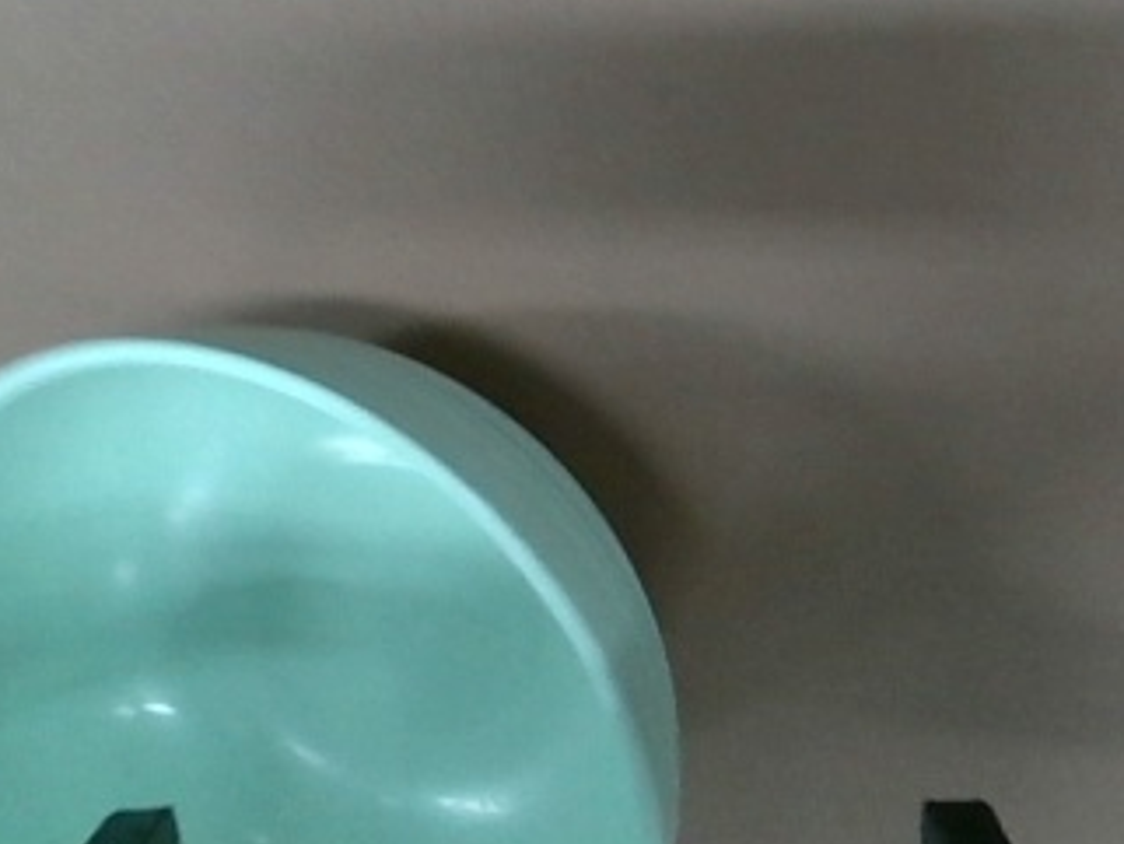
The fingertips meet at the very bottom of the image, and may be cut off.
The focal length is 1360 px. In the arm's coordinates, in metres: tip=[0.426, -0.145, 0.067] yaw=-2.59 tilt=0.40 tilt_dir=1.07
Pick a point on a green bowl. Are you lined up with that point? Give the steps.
Green bowl: pixel (257, 583)
Where the gripper would land: (647, 689)
Gap right in the picture ≈ -0.085 m
Gap up in the picture ≈ -0.010 m (measured parallel to the ground, though from here the point appears above the landing spot)
Picture right, in the arm's axes = (cos(yaw), sin(yaw)) = (cos(-2.59), sin(-2.59)) = (-0.852, -0.524)
Picture up, in the arm's axes = (-sin(yaw), cos(yaw)) = (0.524, -0.852)
Move = gap right × picture right + gap up × picture up = -0.085 × (-0.852, -0.524) + (-0.010) × (0.524, -0.852) = (0.067, 0.053) m
Target = tip + move = (0.426, -0.145) + (0.067, 0.053) = (0.493, -0.092) m
Distance to move = √(0.067² + 0.053²) = 0.085 m
Lined up (within 0.02 m)? 0.085 ≥ 0.02, so no
